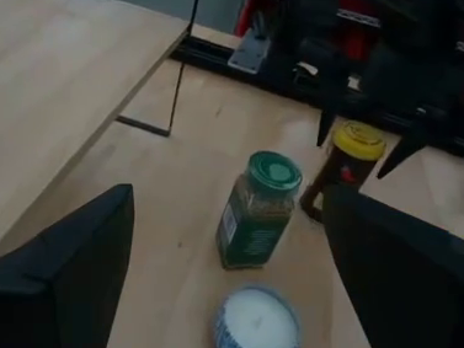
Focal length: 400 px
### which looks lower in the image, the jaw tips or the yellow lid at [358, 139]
the jaw tips

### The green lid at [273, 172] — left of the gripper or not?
no

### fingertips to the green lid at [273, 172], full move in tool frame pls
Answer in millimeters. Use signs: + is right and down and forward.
[52, 79, 187]

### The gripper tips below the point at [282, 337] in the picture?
no

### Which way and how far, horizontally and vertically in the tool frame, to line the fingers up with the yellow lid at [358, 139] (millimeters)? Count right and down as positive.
[144, 76]

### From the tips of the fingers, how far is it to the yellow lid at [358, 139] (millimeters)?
303

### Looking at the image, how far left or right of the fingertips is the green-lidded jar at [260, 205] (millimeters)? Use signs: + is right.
42

